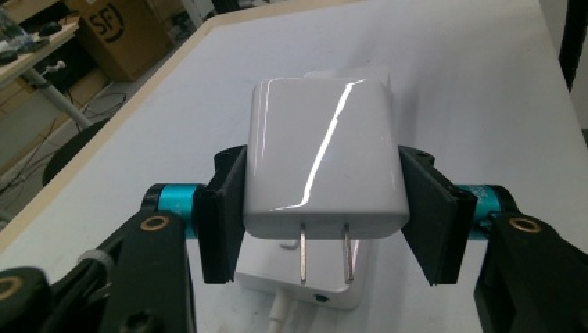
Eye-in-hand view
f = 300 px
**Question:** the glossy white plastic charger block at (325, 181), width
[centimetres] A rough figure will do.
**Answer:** 5cm

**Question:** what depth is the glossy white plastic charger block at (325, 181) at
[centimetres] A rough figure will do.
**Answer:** 9cm

